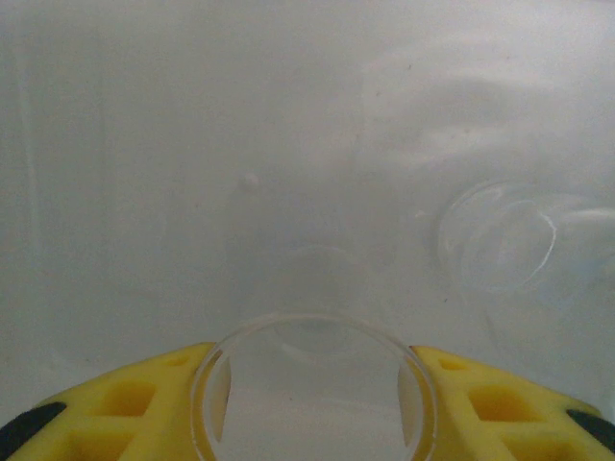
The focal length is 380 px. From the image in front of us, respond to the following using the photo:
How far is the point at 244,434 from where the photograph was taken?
6.42 inches

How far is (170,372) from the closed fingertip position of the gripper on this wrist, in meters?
0.035

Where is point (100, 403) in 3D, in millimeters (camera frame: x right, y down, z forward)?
(-36, 30, 64)

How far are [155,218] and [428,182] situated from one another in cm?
9.7

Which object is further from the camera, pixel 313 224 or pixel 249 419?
pixel 249 419

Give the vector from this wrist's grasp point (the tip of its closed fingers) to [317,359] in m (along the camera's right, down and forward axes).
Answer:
(0.003, 0.018, 0.056)

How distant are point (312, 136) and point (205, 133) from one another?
0.119ft

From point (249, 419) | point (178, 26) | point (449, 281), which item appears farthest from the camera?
point (249, 419)

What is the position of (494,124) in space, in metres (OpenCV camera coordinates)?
(0.061, -0.034, 0.121)

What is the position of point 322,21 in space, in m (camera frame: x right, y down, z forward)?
(0.005, -0.064, 0.114)

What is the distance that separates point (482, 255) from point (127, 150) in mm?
131

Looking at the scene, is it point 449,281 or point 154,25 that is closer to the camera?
point 154,25

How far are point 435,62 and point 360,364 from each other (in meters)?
0.113

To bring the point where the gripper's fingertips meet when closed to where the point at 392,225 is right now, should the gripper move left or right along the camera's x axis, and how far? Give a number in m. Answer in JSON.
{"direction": "right", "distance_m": 0.029}

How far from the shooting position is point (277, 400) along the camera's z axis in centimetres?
15.7

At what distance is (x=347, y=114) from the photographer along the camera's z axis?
122mm

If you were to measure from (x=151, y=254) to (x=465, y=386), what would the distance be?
11.4 centimetres

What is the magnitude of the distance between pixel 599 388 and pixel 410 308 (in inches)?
3.47

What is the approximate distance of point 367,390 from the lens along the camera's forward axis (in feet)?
0.503

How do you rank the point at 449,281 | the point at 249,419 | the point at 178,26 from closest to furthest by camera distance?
the point at 178,26, the point at 449,281, the point at 249,419

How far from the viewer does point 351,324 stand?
0.144 m

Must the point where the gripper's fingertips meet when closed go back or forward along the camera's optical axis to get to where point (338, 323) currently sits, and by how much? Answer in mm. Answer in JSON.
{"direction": "forward", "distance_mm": 51}

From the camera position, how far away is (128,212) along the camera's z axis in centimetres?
13.4

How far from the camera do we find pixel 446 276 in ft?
0.451

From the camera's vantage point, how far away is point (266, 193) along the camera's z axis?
0.429ft

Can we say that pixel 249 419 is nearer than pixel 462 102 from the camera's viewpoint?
No

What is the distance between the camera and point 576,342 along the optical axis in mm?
145
